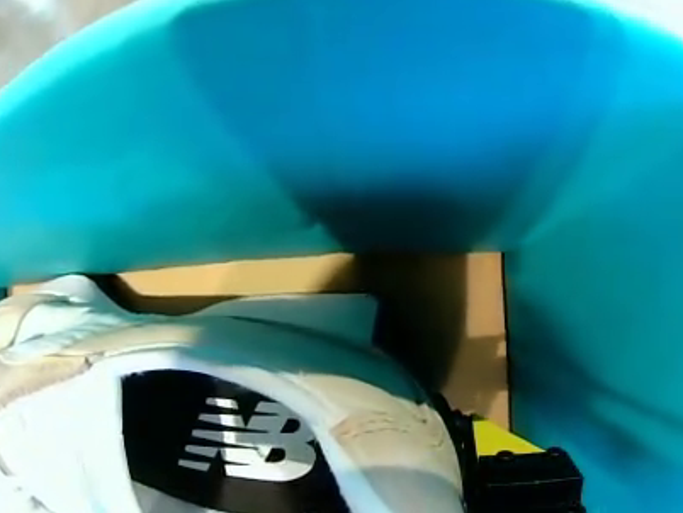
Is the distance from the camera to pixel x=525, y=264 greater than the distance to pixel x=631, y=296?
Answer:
Yes
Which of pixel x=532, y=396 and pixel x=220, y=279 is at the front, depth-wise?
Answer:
Pixel x=532, y=396
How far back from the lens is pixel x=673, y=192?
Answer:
Approximately 5 cm
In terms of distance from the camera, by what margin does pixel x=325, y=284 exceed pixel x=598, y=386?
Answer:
Approximately 9 cm
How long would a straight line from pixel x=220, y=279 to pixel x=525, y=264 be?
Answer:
Approximately 14 cm
